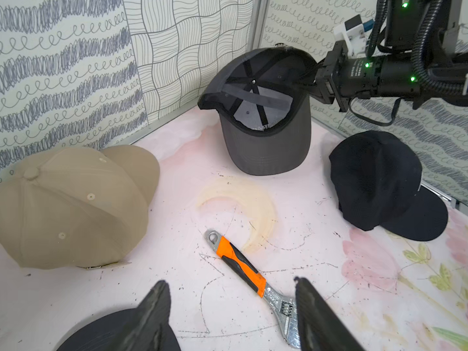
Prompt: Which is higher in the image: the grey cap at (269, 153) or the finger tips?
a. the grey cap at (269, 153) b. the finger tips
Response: a. the grey cap at (269, 153)

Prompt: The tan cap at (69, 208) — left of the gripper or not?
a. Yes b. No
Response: a. Yes

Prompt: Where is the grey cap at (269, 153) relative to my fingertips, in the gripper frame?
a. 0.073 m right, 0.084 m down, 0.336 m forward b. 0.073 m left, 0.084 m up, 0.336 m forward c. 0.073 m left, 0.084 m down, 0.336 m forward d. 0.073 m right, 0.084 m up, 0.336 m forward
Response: a. 0.073 m right, 0.084 m down, 0.336 m forward

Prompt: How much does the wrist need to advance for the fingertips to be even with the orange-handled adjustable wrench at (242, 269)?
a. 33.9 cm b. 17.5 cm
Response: b. 17.5 cm

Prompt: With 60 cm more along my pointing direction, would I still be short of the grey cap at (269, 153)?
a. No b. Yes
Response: a. No

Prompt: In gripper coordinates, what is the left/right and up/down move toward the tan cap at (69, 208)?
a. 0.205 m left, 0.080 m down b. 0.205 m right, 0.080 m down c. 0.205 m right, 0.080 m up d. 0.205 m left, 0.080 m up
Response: a. 0.205 m left, 0.080 m down

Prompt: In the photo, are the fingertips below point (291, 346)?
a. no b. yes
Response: a. no

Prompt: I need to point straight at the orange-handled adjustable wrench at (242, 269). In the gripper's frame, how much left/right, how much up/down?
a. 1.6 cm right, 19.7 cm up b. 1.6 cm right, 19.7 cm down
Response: b. 1.6 cm right, 19.7 cm down

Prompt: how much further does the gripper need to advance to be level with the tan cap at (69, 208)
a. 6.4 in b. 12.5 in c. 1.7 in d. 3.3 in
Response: a. 6.4 in

